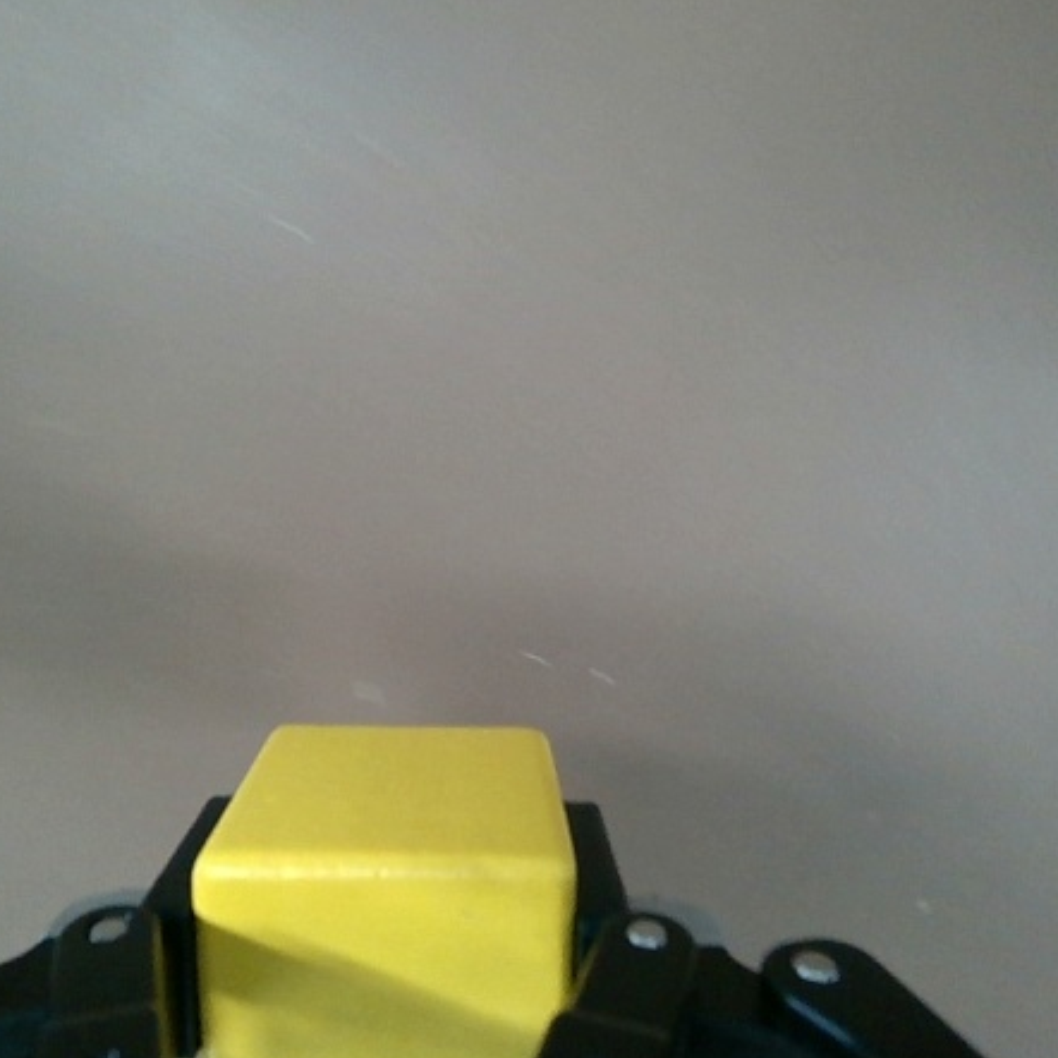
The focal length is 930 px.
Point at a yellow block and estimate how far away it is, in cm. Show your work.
Pixel: (386, 870)
Endpoints: (195, 906), (573, 906)
Size in pixels = 573 - 195 = 378 px
True size: about 4.8 cm
Distance from the camera = focal length * true size / size in pixels = 930 * 4.8 / 378 = 11.8 cm
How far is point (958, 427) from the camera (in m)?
0.272
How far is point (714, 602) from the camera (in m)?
0.282
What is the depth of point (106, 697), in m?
0.294
